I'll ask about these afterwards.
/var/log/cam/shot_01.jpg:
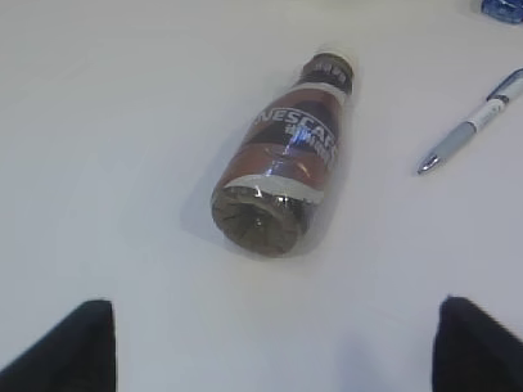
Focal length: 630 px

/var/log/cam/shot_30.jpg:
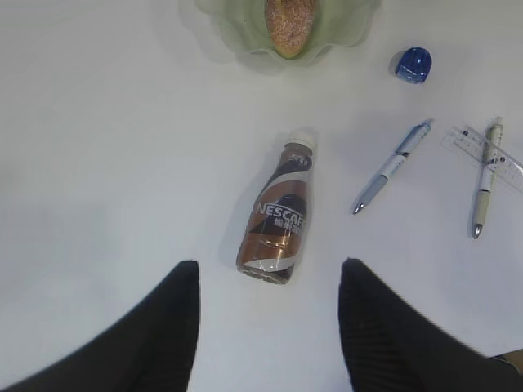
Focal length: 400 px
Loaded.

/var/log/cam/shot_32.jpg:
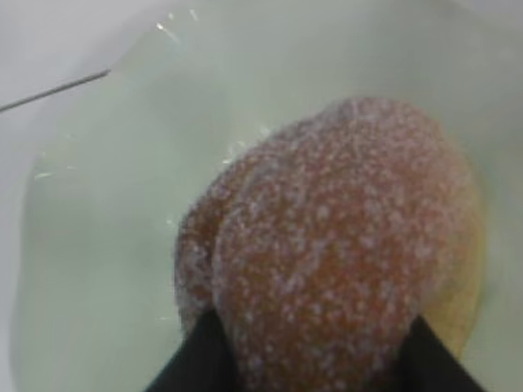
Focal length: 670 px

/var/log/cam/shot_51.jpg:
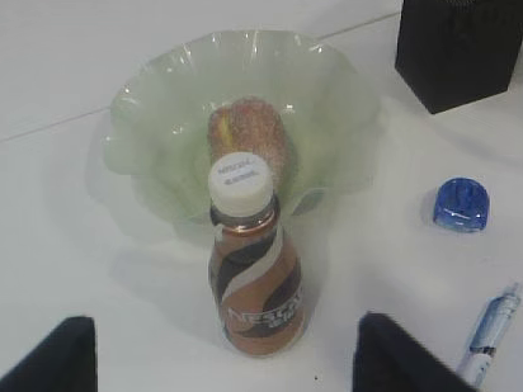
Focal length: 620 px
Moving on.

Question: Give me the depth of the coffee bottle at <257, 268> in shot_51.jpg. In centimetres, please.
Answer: 34.4 cm

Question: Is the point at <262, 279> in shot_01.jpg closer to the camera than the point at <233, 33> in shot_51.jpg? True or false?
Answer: true

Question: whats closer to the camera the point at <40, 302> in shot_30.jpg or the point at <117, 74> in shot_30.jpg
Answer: the point at <40, 302> in shot_30.jpg

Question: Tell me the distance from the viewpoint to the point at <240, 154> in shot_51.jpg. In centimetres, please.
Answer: 31.8 cm

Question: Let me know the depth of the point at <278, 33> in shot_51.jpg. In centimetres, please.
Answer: 55.7 cm

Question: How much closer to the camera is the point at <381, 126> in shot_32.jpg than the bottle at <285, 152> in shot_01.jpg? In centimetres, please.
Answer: 22.8 cm

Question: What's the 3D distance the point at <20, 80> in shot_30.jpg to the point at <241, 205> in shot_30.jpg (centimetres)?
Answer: 32.4 cm

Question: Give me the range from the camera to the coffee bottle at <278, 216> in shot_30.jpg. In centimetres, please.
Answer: 39.5 cm

